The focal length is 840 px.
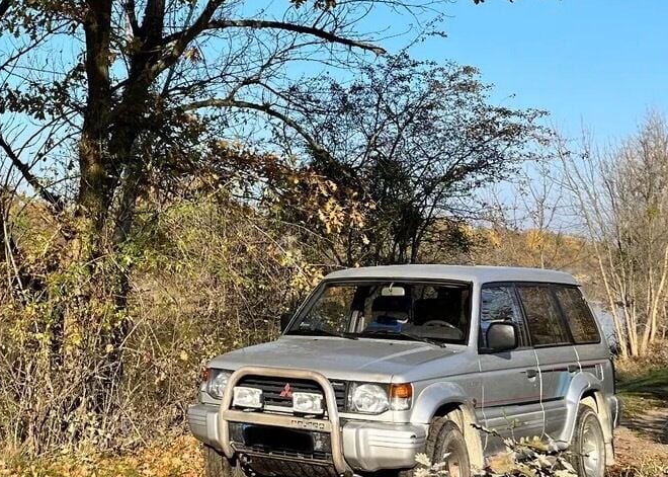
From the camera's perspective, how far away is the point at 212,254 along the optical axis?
9.55 m

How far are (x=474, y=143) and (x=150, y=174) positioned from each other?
8.90 m

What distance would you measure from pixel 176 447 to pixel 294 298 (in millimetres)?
2769

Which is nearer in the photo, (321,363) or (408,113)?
(321,363)

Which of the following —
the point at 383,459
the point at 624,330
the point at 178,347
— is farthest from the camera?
the point at 624,330

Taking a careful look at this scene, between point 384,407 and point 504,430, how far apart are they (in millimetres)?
1596

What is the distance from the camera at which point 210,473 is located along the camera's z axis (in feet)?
22.6

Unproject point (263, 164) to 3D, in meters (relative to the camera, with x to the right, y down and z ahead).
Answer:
(-0.93, -0.97, 11.01)

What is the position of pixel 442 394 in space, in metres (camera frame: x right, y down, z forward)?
(0.79, 1.13, 6.10)

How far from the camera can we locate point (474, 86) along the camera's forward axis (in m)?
17.1

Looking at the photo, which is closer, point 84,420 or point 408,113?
point 84,420

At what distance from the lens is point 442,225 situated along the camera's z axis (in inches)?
696

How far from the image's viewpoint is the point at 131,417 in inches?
341

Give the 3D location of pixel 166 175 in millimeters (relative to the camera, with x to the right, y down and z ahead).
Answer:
(-2025, -758, 10029)

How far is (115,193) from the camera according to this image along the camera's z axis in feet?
31.6

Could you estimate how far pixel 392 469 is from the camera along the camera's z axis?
5.88 meters

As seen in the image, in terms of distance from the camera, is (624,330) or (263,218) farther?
(624,330)

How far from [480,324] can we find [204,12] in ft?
17.0

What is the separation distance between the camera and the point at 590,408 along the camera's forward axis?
8196mm

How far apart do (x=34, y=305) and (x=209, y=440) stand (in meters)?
2.70

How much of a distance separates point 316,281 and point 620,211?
1918 cm

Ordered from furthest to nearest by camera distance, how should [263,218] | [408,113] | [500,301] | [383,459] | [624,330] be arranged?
[624,330] → [408,113] → [263,218] → [500,301] → [383,459]

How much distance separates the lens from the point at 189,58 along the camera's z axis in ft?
35.5
